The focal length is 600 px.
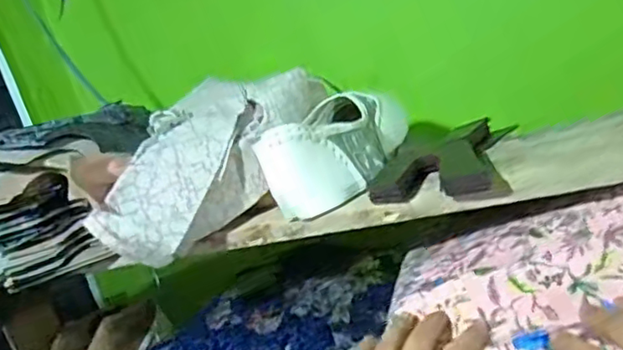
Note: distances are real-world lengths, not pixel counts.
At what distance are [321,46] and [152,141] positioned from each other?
0.560m

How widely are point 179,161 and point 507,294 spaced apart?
28.7 centimetres

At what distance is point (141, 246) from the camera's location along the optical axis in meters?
0.492

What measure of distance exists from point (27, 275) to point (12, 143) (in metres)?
0.135

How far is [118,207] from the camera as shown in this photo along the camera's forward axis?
0.481 meters

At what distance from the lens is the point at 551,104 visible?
2.869 feet

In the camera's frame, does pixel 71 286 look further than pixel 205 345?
Yes

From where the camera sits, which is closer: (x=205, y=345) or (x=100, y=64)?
(x=205, y=345)

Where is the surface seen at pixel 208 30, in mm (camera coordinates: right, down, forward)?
(-177, -247, 1021)

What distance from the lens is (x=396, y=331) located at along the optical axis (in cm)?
42.5

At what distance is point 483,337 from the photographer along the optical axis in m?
0.399

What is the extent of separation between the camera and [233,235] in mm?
543

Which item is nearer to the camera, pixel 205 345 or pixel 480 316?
pixel 480 316

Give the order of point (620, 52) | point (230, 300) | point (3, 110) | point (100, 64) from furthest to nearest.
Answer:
point (100, 64)
point (3, 110)
point (620, 52)
point (230, 300)

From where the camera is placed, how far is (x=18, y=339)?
79.7 centimetres

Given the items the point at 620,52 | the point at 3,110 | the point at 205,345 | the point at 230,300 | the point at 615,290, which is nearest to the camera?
the point at 615,290

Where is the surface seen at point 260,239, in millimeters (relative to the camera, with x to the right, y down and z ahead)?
(-46, 57, 535)

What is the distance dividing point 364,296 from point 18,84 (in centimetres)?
65.8

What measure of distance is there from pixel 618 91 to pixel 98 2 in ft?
2.593

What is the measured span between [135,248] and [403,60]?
0.633 m

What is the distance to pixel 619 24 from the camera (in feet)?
2.498

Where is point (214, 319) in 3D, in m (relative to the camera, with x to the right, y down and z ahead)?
(-0.100, 0.149, 0.616)

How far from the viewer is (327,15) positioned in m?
1.010
